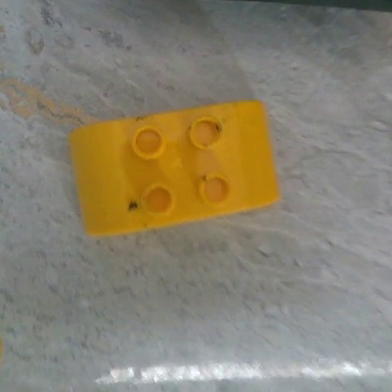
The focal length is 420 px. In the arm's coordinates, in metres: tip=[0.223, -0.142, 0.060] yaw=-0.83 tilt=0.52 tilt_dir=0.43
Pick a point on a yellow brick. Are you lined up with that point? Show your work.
Yellow brick: at (173, 167)
Where the gripper would land: (185, 291)
Offset right in the picture ≈ -0.005 m
Offset up in the picture ≈ 0.039 m
Picture right, in the arm's axes = (cos(yaw), sin(yaw)) = (cos(-0.83), sin(-0.83)) = (0.675, -0.738)
Picture up, in the arm's axes = (-sin(yaw), cos(yaw)) = (0.738, 0.675)
Move = offset right × picture right + offset up × picture up = -0.005 × (0.675, -0.738) + 0.039 × (0.738, 0.675) = (0.025, 0.030) m
New position = tip + move = (0.223, -0.142) + (0.025, 0.030) = (0.248, -0.112) m
Distance to move = √(0.025² + 0.030²) = 0.039 m
Lined up (within 0.02 m)? 0.039 ≥ 0.02, so no
